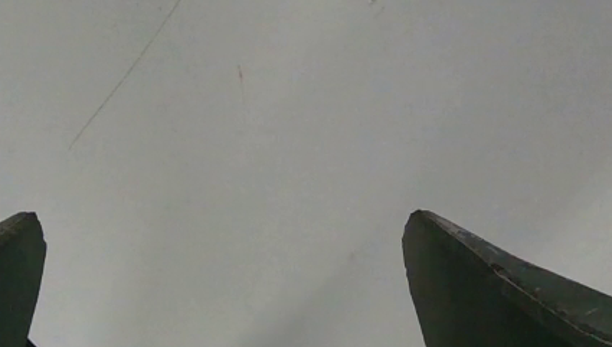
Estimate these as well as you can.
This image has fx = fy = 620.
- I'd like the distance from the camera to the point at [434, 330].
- The depth is 5.3 inches.
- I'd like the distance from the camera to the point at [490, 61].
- The depth is 9.6 inches.
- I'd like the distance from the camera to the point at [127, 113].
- The depth is 10.6 inches.
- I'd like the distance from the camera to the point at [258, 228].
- The depth is 10.6 inches.
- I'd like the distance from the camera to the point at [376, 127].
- The depth is 10.0 inches.
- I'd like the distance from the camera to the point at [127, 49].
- The depth is 10.4 inches.
